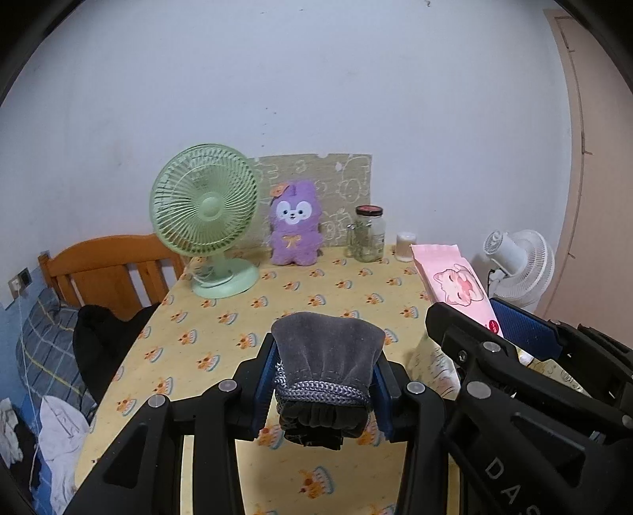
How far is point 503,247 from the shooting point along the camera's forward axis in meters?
0.59

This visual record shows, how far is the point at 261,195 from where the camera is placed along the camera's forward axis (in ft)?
2.14

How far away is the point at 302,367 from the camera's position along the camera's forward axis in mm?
88

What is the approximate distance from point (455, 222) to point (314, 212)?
0.50m

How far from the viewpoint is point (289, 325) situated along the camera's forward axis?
10.3cm

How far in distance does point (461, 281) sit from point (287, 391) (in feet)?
0.35

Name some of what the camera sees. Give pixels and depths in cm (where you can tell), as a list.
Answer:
- wooden bed headboard (106,265)
- glass jar (370,234)
- small cup (405,246)
- grey velvet drawstring pouch (326,349): 9.2 cm
- purple plush toy (294,229): 59.8 cm
- yellow tablecloth (316,293): 51.8 cm

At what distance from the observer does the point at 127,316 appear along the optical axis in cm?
76.0

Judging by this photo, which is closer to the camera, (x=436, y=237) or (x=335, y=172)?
(x=335, y=172)

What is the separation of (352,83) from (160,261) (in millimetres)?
811

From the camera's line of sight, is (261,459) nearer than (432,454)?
No

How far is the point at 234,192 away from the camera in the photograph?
40.9 centimetres

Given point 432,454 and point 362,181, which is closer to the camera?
point 432,454

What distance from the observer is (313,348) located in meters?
0.09

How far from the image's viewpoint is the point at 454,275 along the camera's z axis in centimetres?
12.3

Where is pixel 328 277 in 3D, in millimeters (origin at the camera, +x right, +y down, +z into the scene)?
(22, 1, 576)

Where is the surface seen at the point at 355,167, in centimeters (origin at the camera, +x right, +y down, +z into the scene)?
(10.2, -30.9, 63.6)

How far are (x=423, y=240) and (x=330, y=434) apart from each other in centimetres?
78.1
